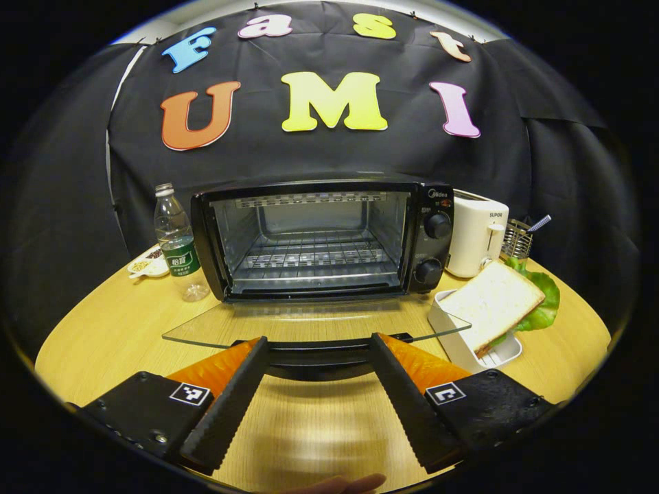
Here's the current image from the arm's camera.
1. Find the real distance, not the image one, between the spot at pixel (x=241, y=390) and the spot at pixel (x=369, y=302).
Approximately 26.5 centimetres
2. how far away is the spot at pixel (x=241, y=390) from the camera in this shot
Approximately 8.2 centimetres
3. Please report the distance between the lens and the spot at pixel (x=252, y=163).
Approximately 61.5 centimetres
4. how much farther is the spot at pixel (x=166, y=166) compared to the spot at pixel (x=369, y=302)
Approximately 23.9 centimetres
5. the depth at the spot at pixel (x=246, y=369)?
Approximately 9.8 centimetres
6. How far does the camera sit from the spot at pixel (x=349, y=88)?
Approximately 54.5 centimetres
